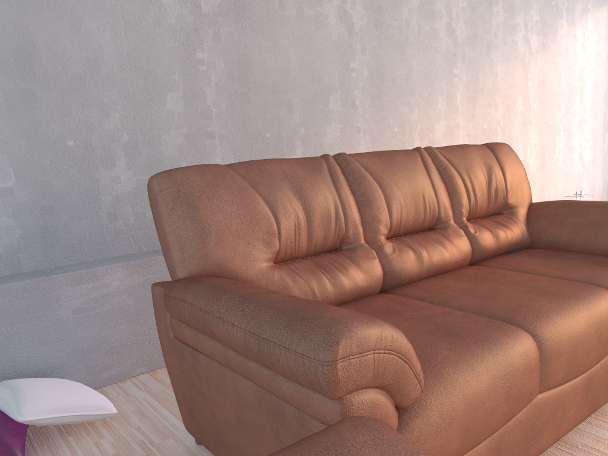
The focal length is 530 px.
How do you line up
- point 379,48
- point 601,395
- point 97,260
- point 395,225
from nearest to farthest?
point 601,395, point 395,225, point 97,260, point 379,48

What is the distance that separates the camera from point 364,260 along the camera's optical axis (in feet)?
6.29

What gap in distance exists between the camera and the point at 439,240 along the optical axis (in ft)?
7.17

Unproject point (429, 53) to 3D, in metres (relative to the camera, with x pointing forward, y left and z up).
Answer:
(3.72, -0.89, 1.23)

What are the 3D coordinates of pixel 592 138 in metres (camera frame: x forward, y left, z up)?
(5.40, -2.96, 0.92)

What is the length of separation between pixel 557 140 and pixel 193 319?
180 inches

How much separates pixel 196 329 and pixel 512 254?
1.59 m

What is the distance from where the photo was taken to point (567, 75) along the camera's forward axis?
4.97 m

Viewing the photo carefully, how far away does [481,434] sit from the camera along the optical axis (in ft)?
4.31

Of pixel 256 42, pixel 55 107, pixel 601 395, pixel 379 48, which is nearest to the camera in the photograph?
pixel 601 395

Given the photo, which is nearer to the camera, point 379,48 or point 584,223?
point 584,223

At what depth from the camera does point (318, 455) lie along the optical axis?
66cm

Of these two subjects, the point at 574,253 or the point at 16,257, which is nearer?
the point at 16,257

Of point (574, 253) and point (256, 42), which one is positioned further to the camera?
point (256, 42)

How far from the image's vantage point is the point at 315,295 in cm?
174

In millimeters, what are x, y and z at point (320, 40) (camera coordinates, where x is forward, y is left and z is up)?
(3111, -96, 1110)

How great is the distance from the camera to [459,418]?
1.25 meters

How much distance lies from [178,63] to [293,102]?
72 centimetres

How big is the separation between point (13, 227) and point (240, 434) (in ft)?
4.64

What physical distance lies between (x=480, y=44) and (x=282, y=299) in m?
3.56

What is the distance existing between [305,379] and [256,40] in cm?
224

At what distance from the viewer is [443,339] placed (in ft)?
4.76

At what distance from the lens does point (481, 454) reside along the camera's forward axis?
1.36 m
